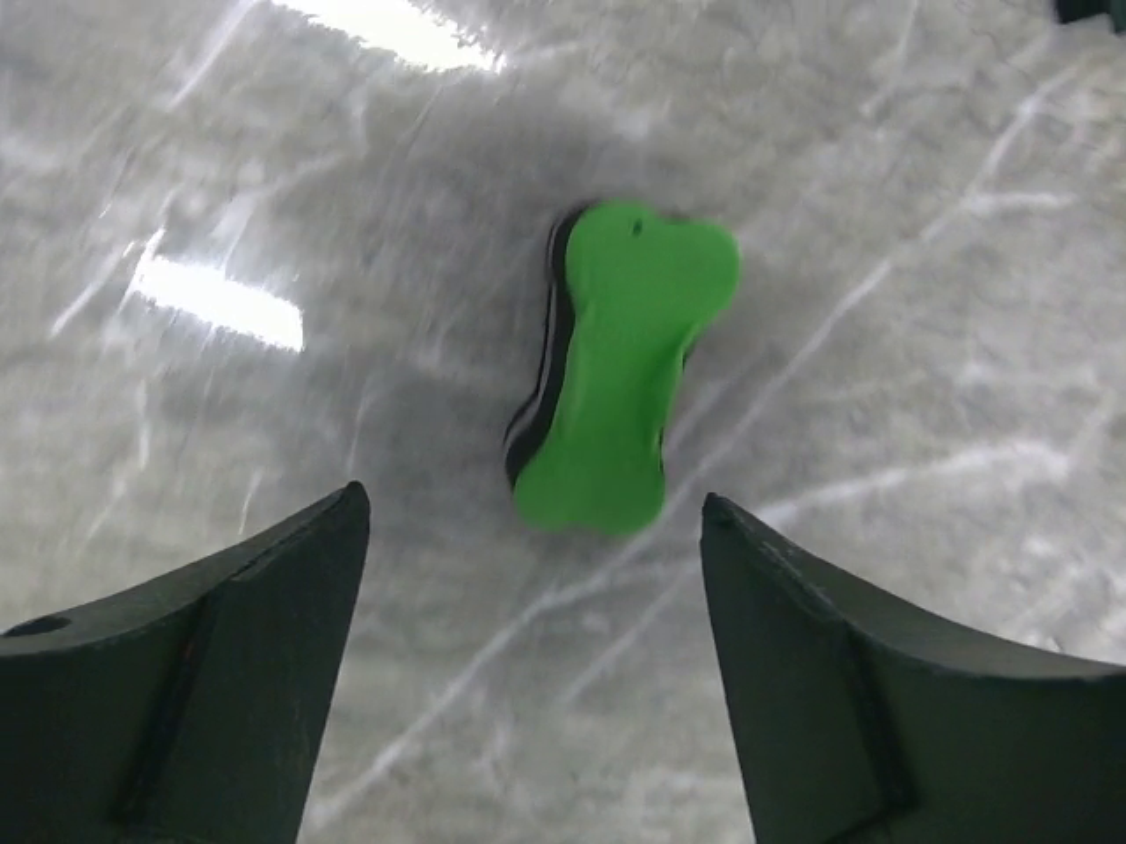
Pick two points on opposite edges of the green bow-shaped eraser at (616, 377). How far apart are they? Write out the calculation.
Physical span ≈ 7.0 cm
Opposite edges: (583, 524), (654, 212)
Span in the image = √((654 - 583)² + (524 - 212)²) = 320 px
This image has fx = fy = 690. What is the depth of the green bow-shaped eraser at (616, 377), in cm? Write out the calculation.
Distance = focal length × physical span / span in the image = 690 × 7.0 / 320 = 15.1 cm
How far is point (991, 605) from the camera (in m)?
0.215
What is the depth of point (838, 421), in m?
0.182
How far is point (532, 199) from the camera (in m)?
0.150
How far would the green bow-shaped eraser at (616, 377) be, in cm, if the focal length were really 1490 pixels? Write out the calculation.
Distance = focal length × physical span / span in the image = 1490 × 7.0 / 320 = 32.6 cm
